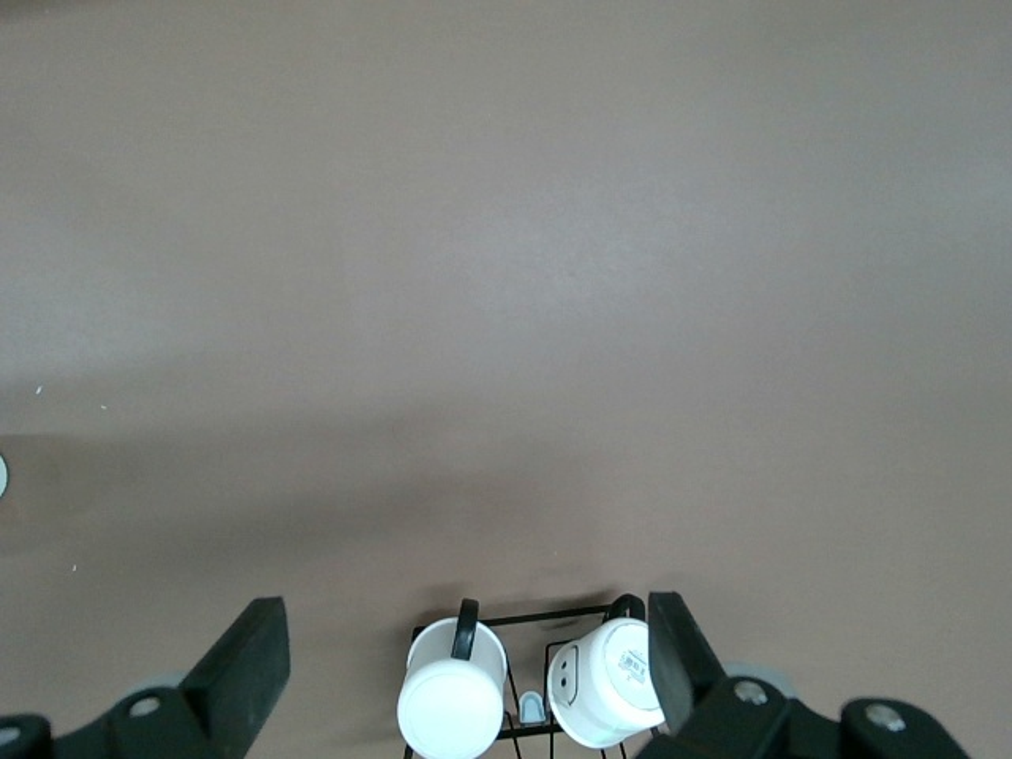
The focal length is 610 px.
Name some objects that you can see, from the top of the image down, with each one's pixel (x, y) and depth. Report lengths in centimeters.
- white mug: [601, 693]; 47.9 cm
- white mug: [451, 694]; 48.5 cm
- black wire rack: [511, 731]; 60.4 cm

